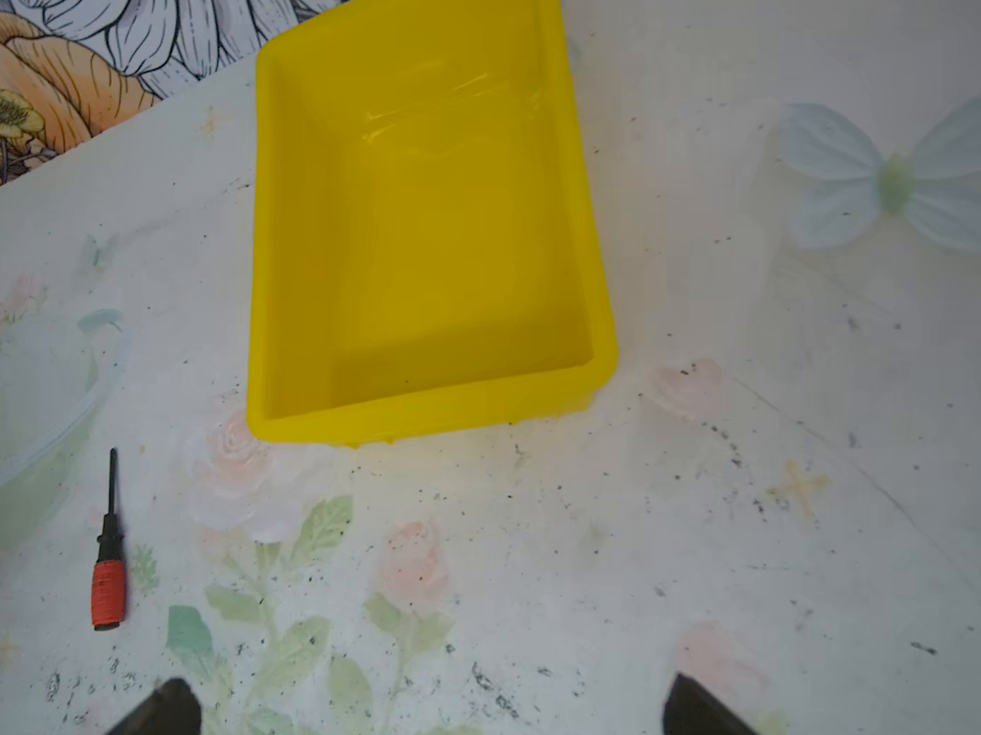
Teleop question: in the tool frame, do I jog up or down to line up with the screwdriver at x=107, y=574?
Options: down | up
down
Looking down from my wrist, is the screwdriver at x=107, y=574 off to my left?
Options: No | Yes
Yes
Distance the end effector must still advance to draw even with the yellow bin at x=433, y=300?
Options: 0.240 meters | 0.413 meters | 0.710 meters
0.240 meters
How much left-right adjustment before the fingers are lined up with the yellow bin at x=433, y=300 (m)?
Right: 0.007 meters.
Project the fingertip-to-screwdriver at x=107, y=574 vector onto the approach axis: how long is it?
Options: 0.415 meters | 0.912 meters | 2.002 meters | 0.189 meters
0.189 meters
